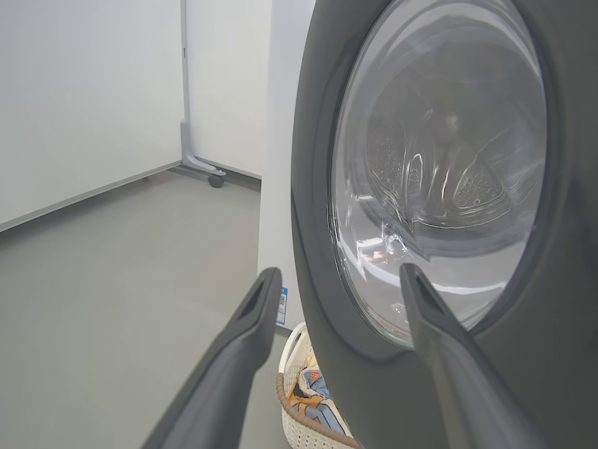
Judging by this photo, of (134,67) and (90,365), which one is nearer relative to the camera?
(90,365)

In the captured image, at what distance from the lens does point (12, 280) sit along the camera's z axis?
2.448 feet

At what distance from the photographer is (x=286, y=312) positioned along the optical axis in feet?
2.10

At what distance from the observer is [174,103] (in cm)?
110.6

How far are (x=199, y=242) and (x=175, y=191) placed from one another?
0.36m

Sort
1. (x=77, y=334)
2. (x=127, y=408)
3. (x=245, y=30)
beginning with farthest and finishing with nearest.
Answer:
(x=245, y=30), (x=77, y=334), (x=127, y=408)

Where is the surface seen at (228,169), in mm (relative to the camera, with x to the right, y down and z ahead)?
(-277, -218, 1269)

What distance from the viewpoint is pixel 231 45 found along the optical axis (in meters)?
0.97

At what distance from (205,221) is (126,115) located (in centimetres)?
39.7

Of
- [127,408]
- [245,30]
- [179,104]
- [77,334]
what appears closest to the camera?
[127,408]

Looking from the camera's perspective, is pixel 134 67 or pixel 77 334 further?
pixel 134 67

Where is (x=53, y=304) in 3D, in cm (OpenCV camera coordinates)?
(-51.9, 16.8, 70.3)

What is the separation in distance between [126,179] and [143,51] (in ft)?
1.33

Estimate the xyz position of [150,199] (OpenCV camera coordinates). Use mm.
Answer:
(-514, -86, 1140)

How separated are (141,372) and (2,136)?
640 millimetres

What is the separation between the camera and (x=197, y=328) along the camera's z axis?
2.252 feet

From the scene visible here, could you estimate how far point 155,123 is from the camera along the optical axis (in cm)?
108.1

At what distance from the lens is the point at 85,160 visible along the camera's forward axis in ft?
3.10

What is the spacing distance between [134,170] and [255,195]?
0.41 metres

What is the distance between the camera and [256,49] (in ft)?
3.08

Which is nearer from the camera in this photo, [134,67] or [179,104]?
[134,67]

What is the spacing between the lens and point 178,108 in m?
1.13

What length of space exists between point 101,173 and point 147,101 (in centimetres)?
26.4
